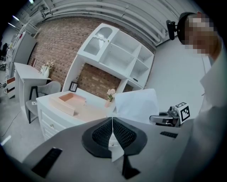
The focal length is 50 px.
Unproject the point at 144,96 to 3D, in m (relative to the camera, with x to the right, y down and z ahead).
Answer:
(0.145, 0.025, 0.223)

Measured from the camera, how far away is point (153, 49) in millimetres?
1040

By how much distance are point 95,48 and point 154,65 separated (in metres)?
1.319

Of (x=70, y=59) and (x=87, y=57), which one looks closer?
(x=87, y=57)

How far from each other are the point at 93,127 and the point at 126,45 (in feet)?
3.876

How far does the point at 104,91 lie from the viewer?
3.107ft

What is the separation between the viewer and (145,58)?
87.4cm

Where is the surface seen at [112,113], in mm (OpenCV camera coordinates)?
(7, 304, 689)

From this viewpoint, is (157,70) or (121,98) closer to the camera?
(121,98)

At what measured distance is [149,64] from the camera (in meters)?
0.746

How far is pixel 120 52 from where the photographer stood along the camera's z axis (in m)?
0.681

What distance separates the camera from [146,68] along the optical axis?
740mm

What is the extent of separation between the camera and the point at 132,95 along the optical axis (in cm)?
22.9

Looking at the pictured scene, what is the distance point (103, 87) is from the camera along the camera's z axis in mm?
933

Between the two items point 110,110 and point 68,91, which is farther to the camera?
point 110,110

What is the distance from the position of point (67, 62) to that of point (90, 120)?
1.086m

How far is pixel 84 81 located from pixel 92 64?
0.338 meters

